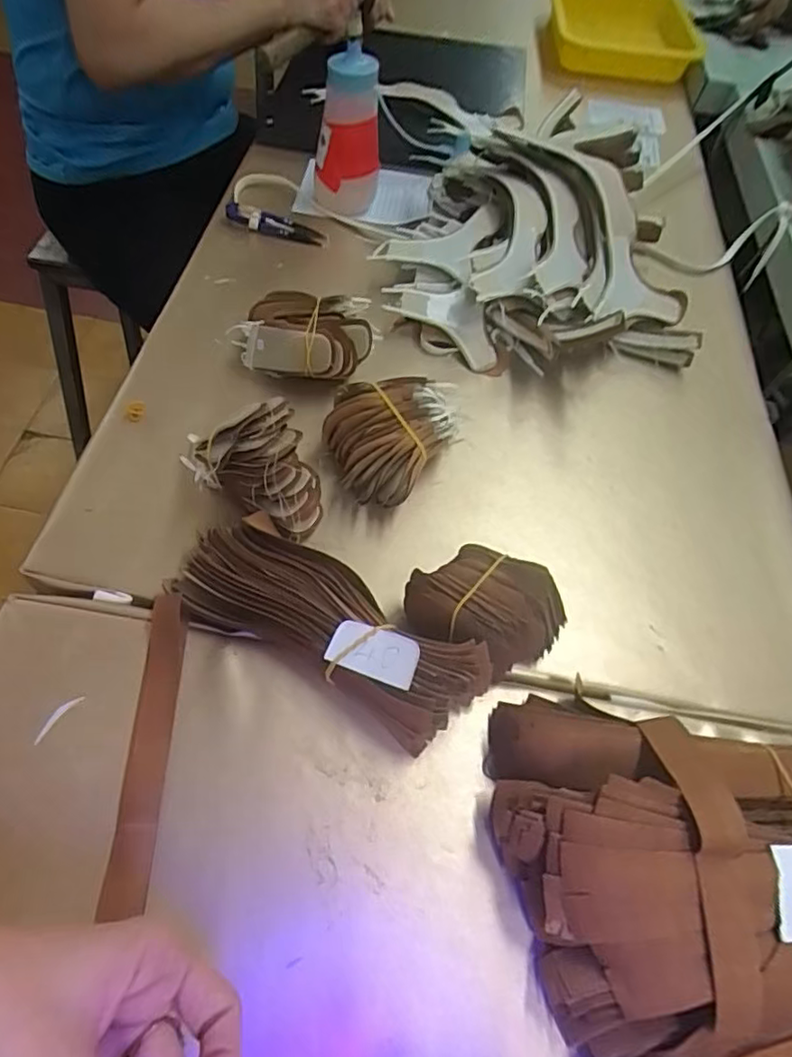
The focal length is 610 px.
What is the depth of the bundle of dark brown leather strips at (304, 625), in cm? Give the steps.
Endpoints: (194, 543), (463, 707)
Actual size ≈ 18.3 cm
Size in the image = √((463 - 194)² + (707 - 543)²) = 315 px
Depth = focal length × actual size / size in the image = 610 × 18.3 / 315 = 35.4 cm
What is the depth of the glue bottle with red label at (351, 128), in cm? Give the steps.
Endpoints: (350, 40), (350, 217)
Actual size ≈ 16.1 cm
Size in the image = 217 - 40 = 177 px
Depth = focal length × actual size / size in the image = 610 × 16.1 / 177 = 55.5 cm
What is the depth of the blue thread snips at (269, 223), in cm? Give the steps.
Endpoints: (225, 210), (324, 243)
Actual size ≈ 10.2 cm
Size in the image = √((324 - 225)² + (243 - 210)²) = 104 px
Depth = focal length × actual size / size in the image = 610 × 10.2 / 104 = 59.8 cm
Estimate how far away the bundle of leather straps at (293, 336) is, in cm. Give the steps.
Endpoints: (230, 330), (373, 348)
Actual size ≈ 11.4 cm
Size in the image = √((373 - 230)² + (348 - 330)²) = 144 px
Depth = focal length × actual size / size in the image = 610 × 11.4 / 144 = 48.3 cm
